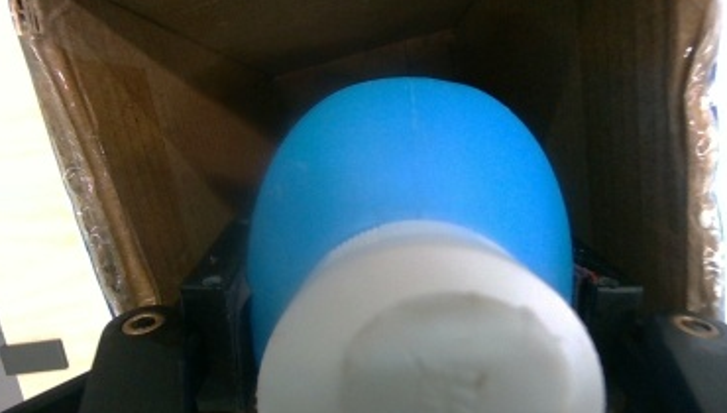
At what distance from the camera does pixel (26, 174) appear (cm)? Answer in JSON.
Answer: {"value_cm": 25.6}
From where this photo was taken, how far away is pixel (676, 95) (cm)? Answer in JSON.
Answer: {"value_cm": 6.5}
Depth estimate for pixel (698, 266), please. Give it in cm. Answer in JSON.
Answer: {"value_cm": 6.3}
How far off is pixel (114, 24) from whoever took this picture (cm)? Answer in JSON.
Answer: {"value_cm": 8.1}
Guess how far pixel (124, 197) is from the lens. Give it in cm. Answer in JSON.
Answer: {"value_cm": 7.6}
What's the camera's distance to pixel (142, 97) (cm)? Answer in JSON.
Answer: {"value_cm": 8.8}
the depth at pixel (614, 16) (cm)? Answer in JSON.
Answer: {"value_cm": 7.7}
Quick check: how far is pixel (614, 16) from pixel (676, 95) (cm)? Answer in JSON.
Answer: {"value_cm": 2.1}
